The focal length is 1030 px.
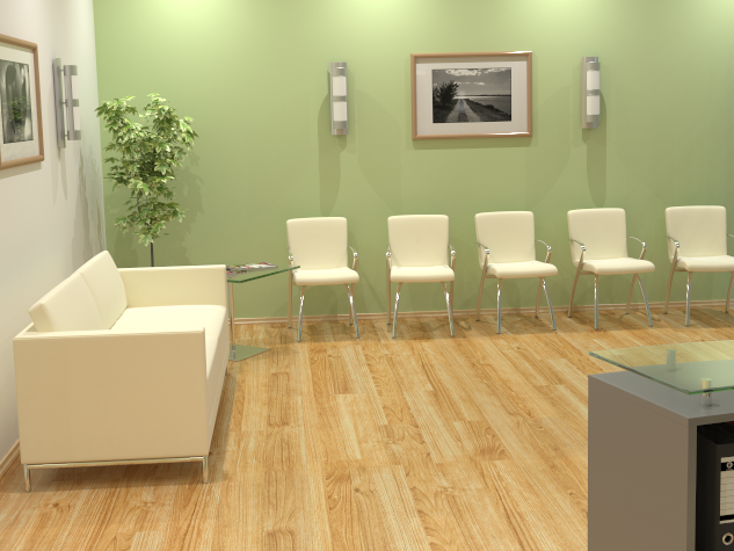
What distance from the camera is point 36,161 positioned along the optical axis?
5942mm

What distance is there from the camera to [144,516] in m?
4.53

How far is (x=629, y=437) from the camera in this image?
7.98ft

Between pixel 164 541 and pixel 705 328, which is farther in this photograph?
pixel 705 328

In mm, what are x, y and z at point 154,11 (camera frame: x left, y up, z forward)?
(1684, 2098, 8063)

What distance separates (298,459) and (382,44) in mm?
4152

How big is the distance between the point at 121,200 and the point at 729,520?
6.67 meters

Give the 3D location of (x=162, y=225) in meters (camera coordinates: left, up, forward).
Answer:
(1.51, 0.37, 7.59)

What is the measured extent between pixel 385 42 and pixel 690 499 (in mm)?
6483

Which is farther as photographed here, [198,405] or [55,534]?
[198,405]

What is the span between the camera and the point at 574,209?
861 cm

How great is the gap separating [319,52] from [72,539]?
4.94 meters

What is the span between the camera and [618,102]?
27.9ft

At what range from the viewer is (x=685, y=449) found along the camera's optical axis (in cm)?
223

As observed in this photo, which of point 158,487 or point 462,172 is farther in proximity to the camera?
point 462,172

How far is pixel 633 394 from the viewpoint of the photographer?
2.40 m

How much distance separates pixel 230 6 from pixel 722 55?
407 cm

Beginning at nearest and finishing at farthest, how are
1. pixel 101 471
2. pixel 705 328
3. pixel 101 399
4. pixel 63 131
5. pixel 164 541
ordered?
pixel 164 541
pixel 101 399
pixel 101 471
pixel 63 131
pixel 705 328

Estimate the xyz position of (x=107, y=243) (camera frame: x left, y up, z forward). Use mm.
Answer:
(2112, 265, 8326)

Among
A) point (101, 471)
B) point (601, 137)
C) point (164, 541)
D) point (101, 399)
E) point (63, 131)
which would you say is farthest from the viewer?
point (601, 137)

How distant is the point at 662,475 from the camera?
2.32 meters

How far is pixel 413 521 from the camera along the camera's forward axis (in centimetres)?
442

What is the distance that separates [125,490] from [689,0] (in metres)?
6.13
